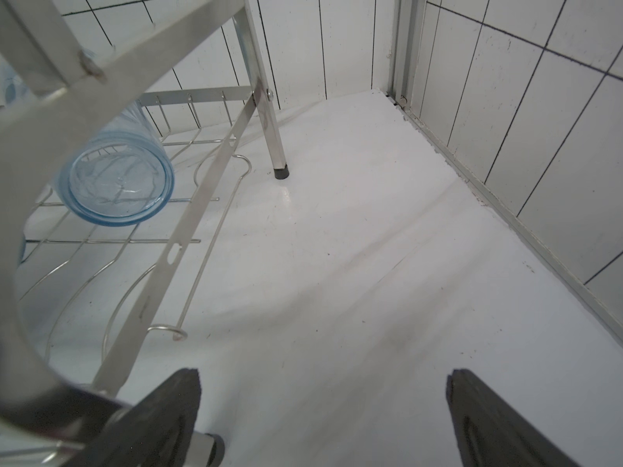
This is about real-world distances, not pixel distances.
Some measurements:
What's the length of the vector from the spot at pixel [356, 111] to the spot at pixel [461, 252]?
Best guess: 249 millimeters.
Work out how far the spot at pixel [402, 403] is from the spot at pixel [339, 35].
Estimated: 422 millimeters.
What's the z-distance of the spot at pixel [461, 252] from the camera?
The depth is 204 millimeters.
